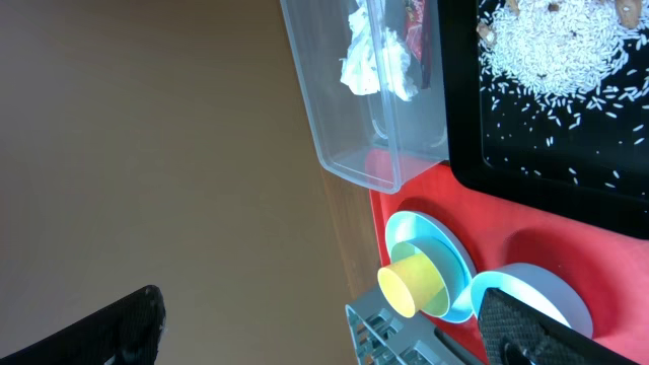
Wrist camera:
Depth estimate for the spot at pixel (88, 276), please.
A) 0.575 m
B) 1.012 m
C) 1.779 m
A
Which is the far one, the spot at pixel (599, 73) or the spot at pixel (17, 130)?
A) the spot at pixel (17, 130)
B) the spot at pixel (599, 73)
A
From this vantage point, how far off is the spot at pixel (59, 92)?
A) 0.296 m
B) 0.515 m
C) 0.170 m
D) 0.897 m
B
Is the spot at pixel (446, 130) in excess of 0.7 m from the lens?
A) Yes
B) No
B
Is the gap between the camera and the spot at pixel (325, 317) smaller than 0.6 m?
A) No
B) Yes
A
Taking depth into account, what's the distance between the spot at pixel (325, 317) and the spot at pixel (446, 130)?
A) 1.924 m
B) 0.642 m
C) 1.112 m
B
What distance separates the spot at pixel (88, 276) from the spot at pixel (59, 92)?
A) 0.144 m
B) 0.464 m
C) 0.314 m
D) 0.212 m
C
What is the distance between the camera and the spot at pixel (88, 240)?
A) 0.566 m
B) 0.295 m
A
